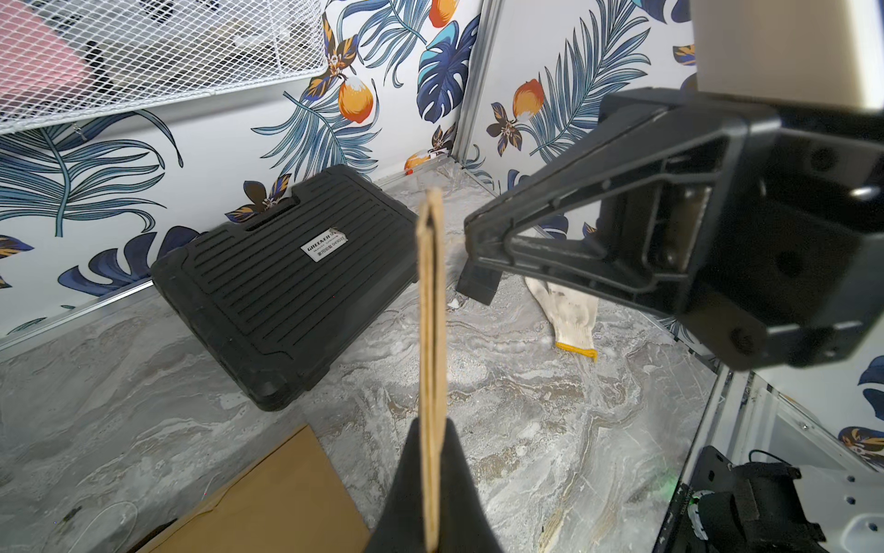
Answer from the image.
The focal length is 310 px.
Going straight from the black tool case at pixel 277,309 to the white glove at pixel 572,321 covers 49.3cm.
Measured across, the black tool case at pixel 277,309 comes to 35.5cm.
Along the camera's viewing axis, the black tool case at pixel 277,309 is 41.6cm out.
